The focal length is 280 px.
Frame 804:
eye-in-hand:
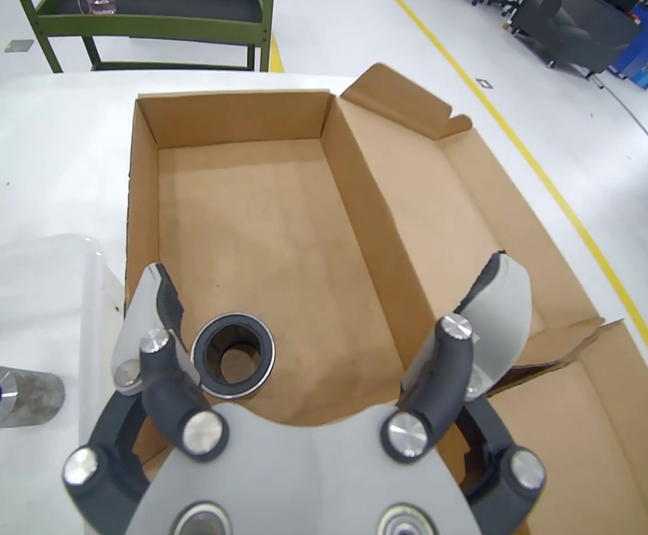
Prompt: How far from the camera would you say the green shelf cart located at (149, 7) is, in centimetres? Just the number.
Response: 73.5

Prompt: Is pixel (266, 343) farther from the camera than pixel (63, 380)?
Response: no

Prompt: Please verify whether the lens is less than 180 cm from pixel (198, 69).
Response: yes

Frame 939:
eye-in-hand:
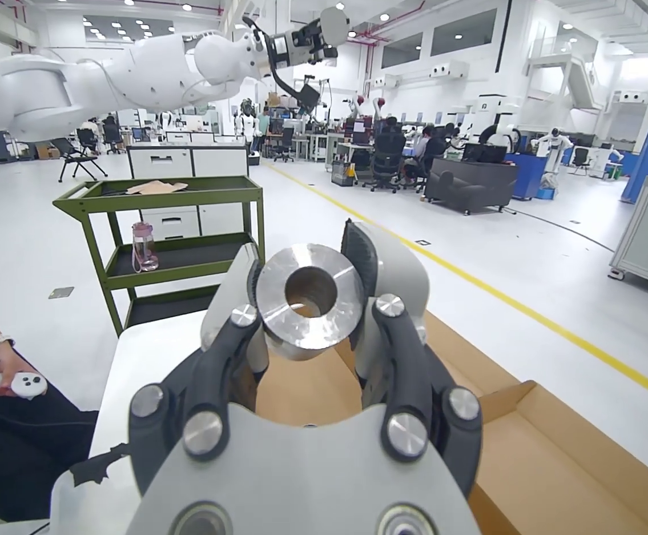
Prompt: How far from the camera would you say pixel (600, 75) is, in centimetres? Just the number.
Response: 364.7

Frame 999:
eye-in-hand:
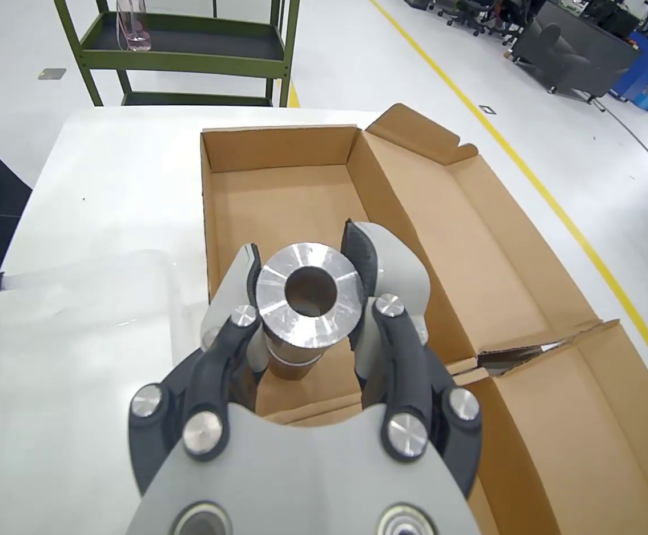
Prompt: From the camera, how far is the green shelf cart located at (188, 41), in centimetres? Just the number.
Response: 87.5

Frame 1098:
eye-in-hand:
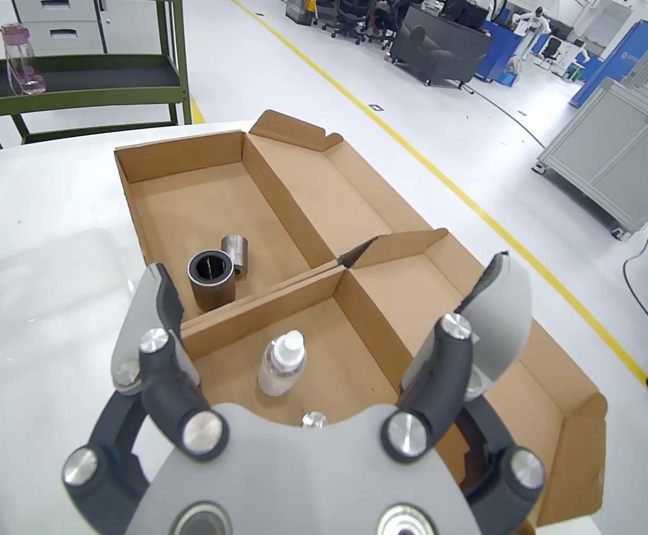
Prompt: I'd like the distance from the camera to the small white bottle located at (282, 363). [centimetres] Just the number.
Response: 23.5

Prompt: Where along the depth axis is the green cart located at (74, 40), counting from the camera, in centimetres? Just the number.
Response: 118.9

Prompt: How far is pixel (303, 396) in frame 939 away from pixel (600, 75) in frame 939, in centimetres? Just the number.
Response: 624.8

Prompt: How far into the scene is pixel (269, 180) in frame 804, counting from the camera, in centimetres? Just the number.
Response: 30.8

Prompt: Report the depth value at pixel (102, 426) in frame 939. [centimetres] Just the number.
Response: 42.2

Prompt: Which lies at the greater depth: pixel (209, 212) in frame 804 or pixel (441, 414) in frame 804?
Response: pixel (209, 212) in frame 804

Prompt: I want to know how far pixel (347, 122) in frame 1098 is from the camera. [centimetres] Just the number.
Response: 189.0

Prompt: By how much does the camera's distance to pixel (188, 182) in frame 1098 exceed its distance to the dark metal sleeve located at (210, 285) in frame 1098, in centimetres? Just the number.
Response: 16.1

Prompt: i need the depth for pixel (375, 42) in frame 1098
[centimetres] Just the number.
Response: 337.0

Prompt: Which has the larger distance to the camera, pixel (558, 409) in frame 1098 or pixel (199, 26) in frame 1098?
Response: pixel (199, 26) in frame 1098

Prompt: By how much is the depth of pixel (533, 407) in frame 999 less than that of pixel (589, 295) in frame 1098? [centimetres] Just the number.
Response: 118.6

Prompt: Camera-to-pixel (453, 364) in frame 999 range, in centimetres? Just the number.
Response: 22.6

